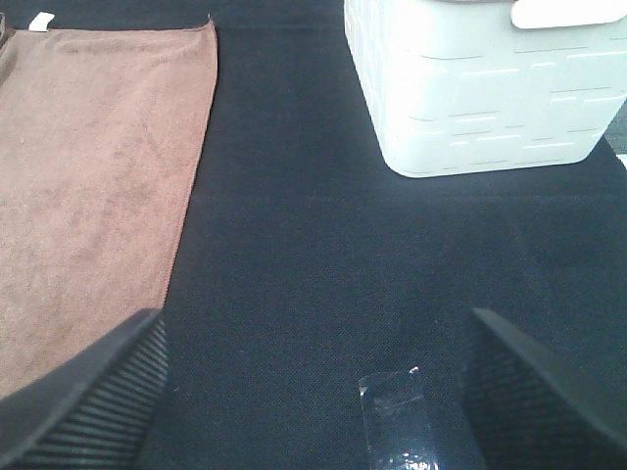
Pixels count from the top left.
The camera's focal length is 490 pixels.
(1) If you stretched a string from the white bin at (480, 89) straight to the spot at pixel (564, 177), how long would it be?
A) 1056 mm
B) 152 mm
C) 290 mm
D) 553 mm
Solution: B
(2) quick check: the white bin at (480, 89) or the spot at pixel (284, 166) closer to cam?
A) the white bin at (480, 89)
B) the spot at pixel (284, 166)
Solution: A
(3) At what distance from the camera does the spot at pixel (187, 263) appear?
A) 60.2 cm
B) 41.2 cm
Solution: B
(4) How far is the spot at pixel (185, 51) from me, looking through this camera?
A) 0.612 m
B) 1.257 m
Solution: A
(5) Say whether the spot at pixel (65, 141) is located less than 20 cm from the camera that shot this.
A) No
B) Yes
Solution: A
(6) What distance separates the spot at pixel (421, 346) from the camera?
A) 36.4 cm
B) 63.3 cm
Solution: A
